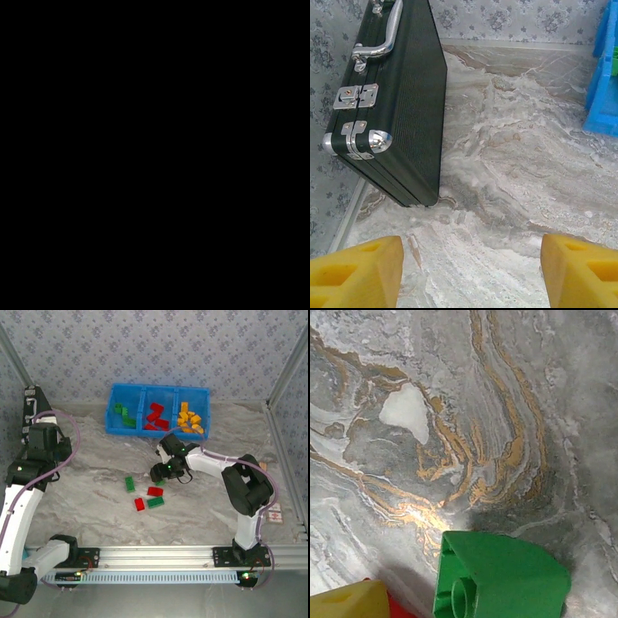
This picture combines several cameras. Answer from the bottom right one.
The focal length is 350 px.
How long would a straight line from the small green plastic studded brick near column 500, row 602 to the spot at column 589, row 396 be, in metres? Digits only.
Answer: 0.063
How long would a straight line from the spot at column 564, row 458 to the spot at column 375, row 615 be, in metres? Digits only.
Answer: 0.067
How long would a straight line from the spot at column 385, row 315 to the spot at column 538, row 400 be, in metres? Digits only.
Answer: 0.062
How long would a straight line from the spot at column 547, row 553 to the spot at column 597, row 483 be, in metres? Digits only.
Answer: 0.027
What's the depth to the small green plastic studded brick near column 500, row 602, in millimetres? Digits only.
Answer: 92
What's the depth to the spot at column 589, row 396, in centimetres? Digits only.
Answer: 10.0
